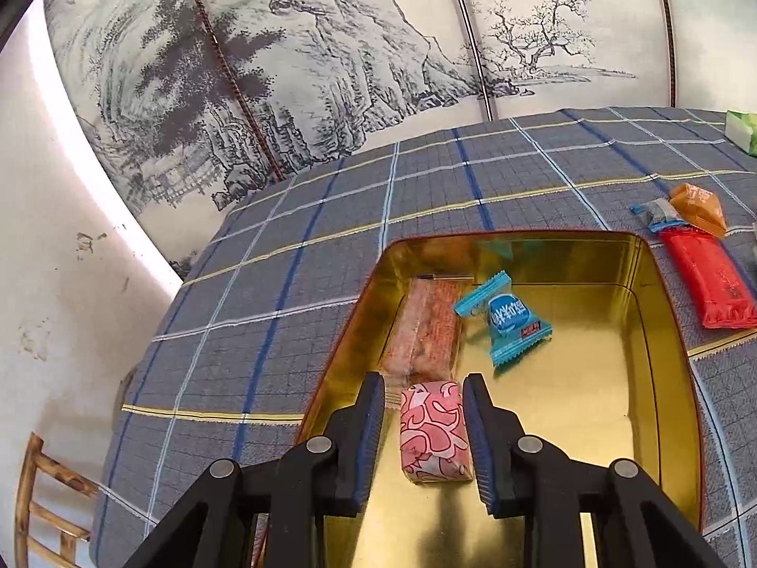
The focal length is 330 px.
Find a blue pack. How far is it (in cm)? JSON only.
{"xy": [514, 327], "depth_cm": 18.7}
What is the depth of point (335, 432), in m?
0.08
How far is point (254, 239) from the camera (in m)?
0.43
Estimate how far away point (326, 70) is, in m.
0.53
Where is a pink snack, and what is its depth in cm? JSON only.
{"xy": [434, 440], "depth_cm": 14.5}
